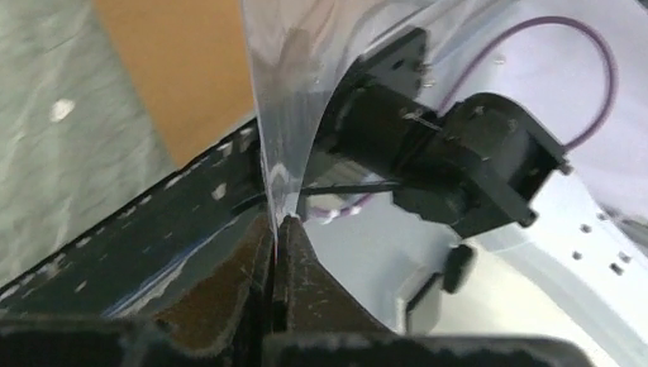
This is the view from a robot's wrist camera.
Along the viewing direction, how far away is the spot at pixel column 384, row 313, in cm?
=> 76.1 centimetres
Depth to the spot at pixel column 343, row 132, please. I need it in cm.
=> 39.4 centimetres
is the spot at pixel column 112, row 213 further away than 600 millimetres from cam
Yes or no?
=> no
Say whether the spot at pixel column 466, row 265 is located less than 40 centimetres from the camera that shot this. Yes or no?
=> no
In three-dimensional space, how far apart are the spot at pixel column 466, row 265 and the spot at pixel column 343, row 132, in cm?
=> 55.0 centimetres
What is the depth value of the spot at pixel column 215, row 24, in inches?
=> 11.1 inches
